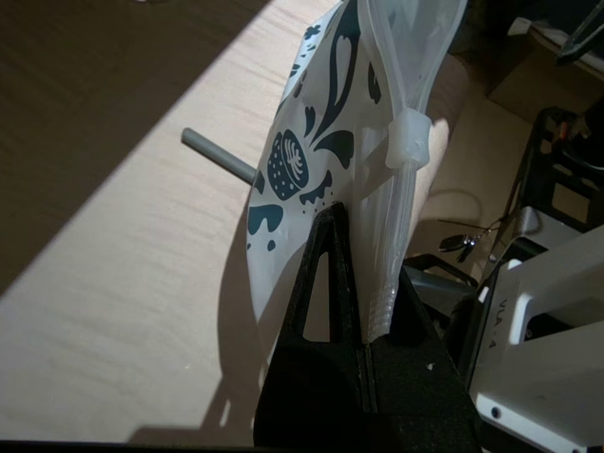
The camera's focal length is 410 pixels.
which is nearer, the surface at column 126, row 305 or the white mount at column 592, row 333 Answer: The surface at column 126, row 305 is in front.
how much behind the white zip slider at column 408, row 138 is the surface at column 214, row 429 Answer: It's 14.0cm deeper.
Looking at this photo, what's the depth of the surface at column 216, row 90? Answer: Approximately 31.4cm.
